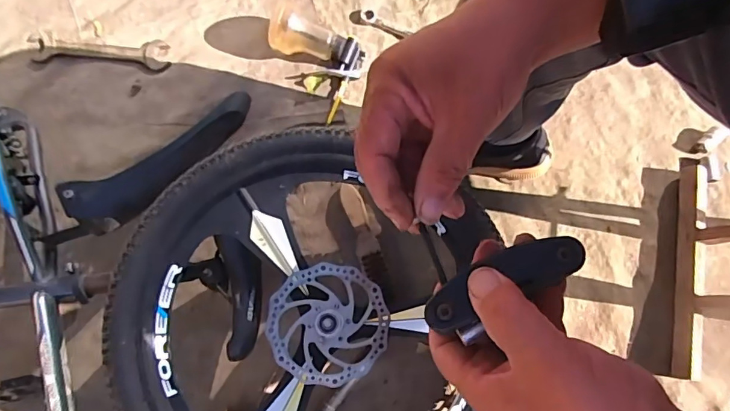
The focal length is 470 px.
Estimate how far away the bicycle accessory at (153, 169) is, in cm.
72.3
